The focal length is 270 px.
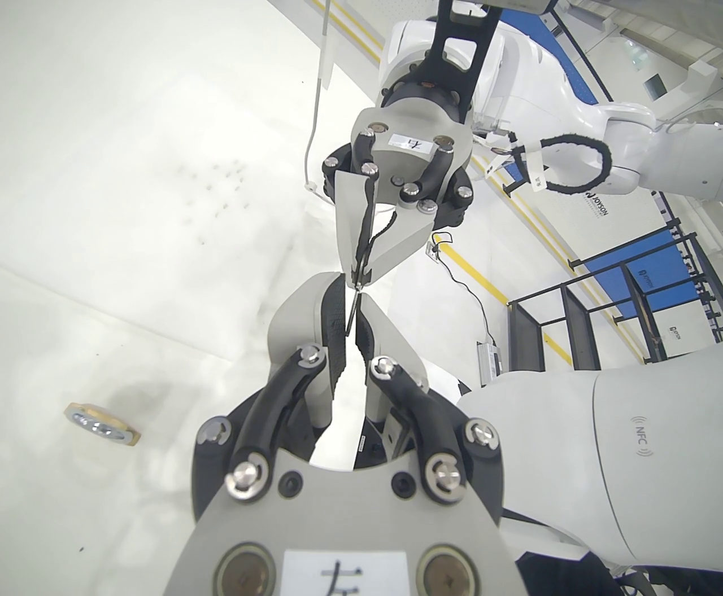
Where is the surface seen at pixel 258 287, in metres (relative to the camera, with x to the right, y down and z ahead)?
(-0.095, -0.011, 0.277)

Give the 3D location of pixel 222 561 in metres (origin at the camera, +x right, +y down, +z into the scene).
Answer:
(-0.025, 0.051, 0.049)

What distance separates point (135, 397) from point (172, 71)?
14.16 inches

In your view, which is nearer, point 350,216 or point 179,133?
point 350,216

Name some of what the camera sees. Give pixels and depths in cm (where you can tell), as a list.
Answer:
- one-character white label (344, 572): 4.7 cm
- arm shell (672, 390)

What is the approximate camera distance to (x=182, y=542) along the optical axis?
17.8 cm

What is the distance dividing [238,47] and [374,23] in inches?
109.48

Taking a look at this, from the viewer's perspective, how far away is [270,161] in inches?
13.38

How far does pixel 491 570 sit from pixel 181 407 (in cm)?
22.7

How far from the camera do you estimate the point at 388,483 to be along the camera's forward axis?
60 mm

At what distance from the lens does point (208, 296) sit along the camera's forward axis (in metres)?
0.244

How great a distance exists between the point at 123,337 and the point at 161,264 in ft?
0.223

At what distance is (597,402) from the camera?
0.936 ft

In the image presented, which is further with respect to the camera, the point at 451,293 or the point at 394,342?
the point at 451,293

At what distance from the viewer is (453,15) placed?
0.138m

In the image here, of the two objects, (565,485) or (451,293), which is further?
(451,293)

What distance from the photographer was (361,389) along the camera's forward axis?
12.34 inches

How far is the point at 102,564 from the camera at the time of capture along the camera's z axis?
148 mm
